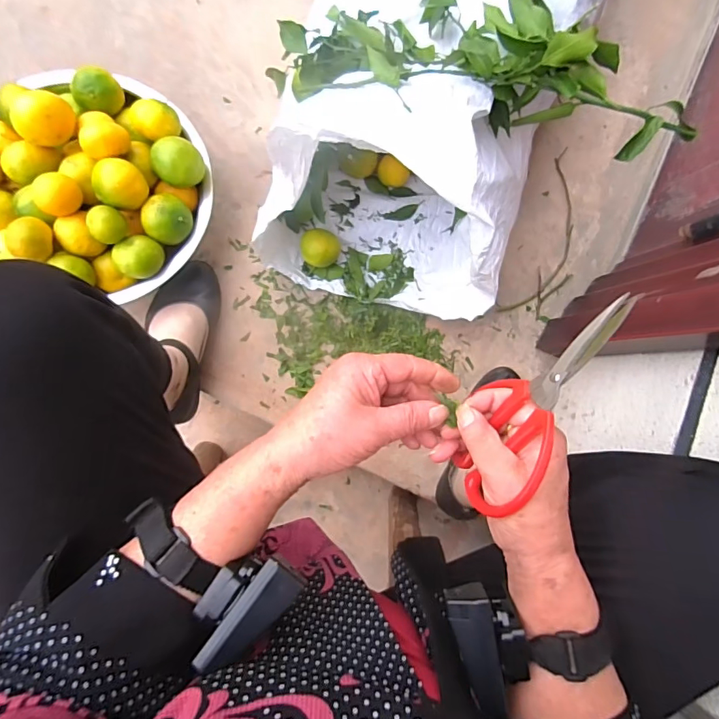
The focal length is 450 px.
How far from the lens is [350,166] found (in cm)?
70.3

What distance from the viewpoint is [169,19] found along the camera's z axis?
0.731m

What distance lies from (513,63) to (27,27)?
2.568 ft

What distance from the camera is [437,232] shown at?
0.737 m

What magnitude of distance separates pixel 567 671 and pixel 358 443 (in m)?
0.198

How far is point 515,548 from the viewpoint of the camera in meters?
0.308

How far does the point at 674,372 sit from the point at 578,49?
14.52 inches

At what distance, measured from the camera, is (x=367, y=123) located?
0.443 metres

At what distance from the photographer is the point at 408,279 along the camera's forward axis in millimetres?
730

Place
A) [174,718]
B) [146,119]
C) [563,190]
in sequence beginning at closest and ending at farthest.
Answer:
[174,718], [146,119], [563,190]

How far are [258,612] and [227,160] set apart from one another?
672 millimetres

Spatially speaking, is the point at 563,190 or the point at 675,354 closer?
the point at 675,354

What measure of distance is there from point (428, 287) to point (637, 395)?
0.329 m

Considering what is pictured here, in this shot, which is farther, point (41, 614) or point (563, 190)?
point (563, 190)

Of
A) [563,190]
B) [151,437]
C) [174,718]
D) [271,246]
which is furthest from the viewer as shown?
[563,190]

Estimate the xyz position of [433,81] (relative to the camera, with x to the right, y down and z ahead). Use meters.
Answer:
(0.081, -0.303, 0.468)

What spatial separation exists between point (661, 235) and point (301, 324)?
0.574 meters

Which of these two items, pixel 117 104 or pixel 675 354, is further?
pixel 117 104

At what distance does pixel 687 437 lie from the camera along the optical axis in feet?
1.538

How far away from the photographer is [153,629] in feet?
0.912

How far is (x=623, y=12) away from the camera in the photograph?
31.42 inches

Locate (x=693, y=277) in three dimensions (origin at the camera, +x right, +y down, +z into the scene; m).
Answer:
(0.383, -0.094, 0.497)

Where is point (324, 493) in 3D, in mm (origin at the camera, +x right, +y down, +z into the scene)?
(-59, 234, 822)
